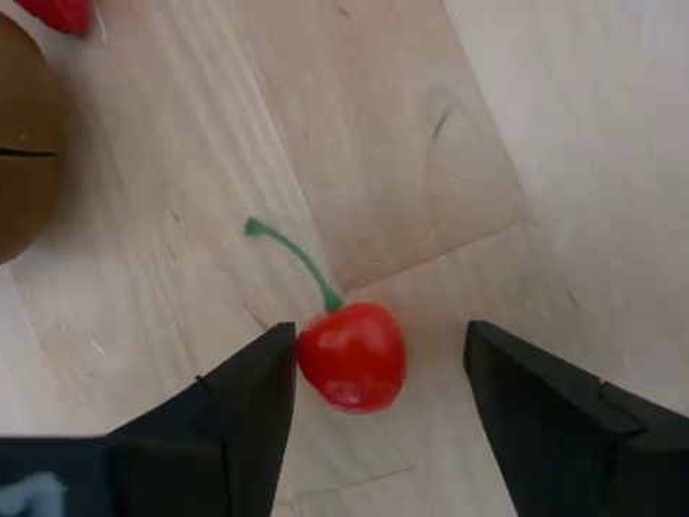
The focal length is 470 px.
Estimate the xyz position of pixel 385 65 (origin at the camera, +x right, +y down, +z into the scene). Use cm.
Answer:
(1.0, -4.5, 10.9)

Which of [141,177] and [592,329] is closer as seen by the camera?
[592,329]

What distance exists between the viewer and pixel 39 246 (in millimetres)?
133

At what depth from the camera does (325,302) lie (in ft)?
0.38

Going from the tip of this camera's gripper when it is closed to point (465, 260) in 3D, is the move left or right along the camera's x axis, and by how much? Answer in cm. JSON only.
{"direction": "right", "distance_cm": 1.9}

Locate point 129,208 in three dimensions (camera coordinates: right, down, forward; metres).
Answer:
(-0.059, -0.014, 0.125)

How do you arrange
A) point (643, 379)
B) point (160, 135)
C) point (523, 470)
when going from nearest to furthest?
point (523, 470)
point (643, 379)
point (160, 135)

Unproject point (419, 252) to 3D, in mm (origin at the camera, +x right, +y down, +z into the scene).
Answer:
(18, -2, 109)

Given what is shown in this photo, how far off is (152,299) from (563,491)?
10.5 cm

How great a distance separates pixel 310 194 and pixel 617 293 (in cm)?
7.3

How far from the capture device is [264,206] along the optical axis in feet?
0.38

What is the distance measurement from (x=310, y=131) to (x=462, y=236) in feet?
0.14

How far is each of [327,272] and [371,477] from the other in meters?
0.05

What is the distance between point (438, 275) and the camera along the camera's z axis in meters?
0.11

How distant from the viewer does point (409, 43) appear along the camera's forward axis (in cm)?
10.7

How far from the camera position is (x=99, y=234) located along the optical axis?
128 mm

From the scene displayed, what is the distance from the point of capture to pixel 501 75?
0.10 m

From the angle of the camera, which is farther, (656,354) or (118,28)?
(118,28)

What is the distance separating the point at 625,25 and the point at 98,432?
0.17m

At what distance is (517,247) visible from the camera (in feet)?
0.34

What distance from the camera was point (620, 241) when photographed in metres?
0.10

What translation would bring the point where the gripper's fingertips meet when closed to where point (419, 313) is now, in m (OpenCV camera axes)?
(0.009, -0.006, 0.001)

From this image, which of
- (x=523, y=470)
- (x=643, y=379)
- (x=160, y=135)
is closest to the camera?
(x=523, y=470)

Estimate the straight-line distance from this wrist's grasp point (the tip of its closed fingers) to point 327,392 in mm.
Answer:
17

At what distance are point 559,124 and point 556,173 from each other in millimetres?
11

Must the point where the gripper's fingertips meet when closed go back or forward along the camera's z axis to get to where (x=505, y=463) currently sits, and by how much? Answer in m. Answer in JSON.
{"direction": "back", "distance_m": 0.022}
